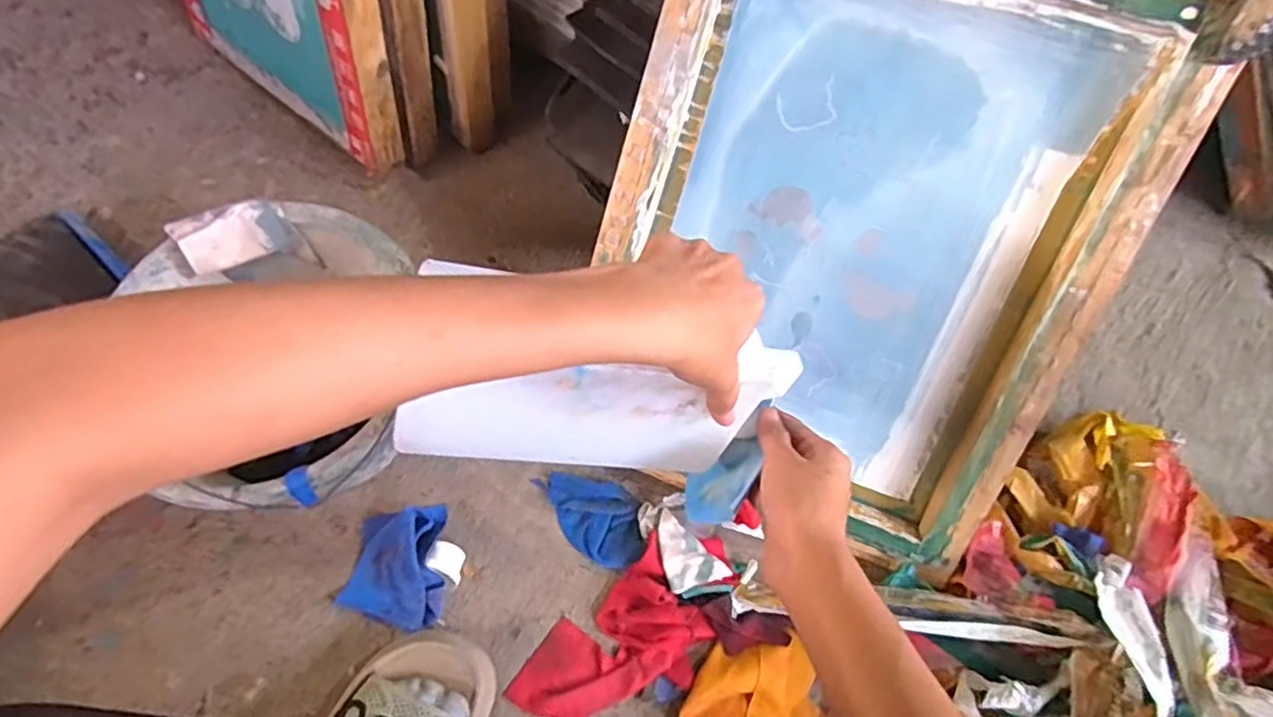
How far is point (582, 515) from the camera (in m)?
0.626
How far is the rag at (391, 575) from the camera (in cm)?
60.1
